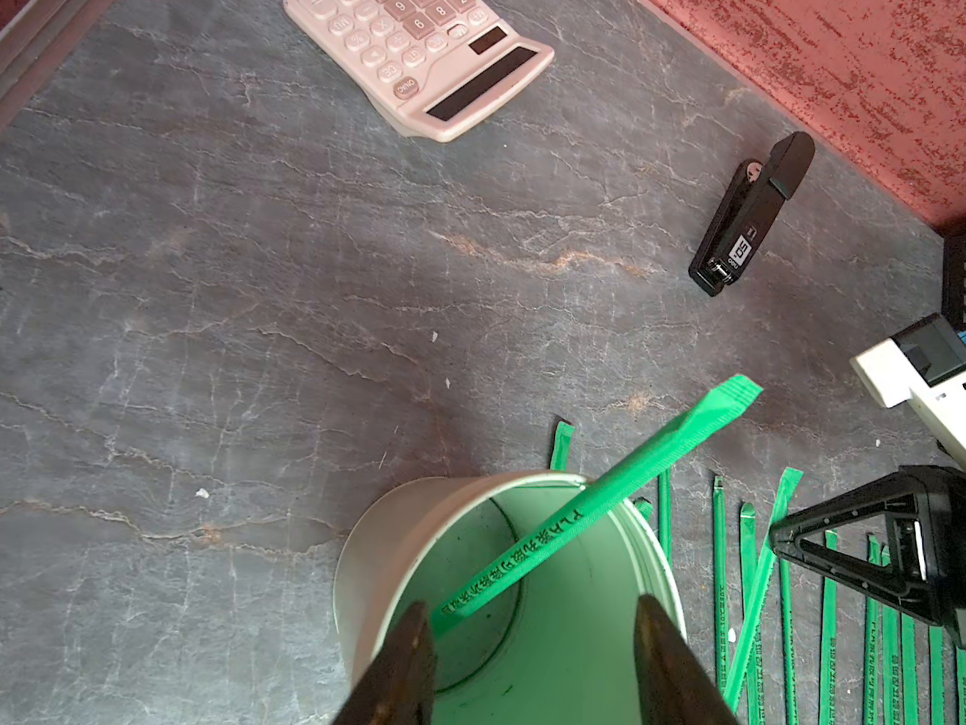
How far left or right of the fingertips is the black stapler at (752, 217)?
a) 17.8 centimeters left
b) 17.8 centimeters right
b) 17.8 centimeters right
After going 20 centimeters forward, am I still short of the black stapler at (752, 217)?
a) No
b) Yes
b) Yes
